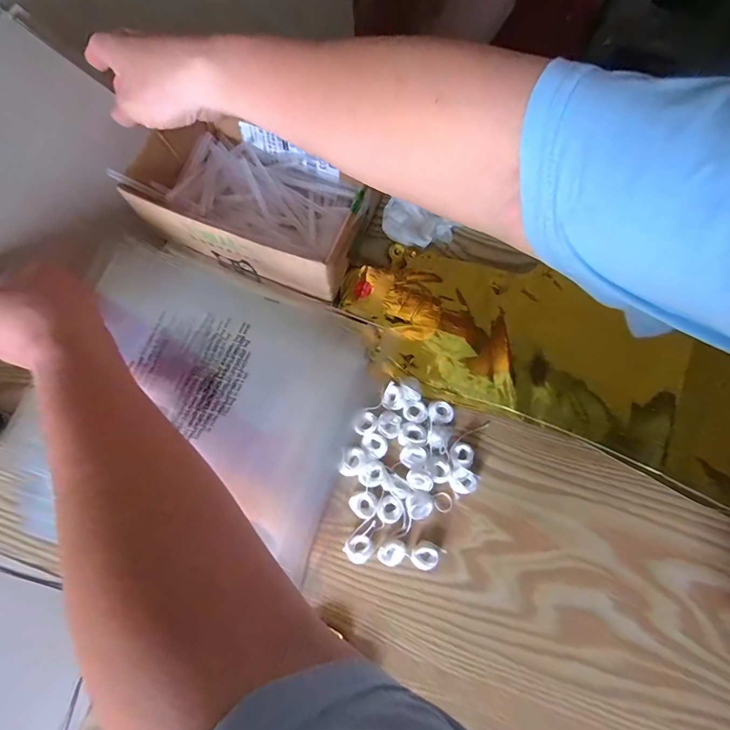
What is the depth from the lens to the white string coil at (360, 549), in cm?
30.1
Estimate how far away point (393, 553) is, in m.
0.293
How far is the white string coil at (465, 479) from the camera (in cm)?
31.0
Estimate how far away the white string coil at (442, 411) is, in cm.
32.4
